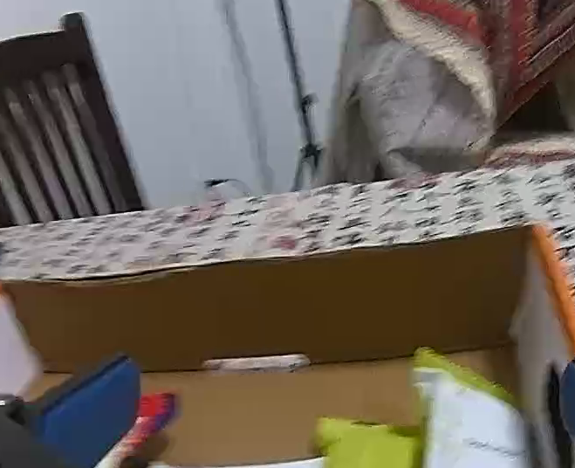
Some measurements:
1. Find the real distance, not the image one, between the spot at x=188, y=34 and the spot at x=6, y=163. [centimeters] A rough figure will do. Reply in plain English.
That's roughly 86 cm.
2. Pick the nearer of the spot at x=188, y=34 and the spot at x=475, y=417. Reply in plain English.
The spot at x=475, y=417 is closest.
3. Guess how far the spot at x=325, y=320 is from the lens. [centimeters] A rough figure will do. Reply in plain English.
Close to 34 cm.
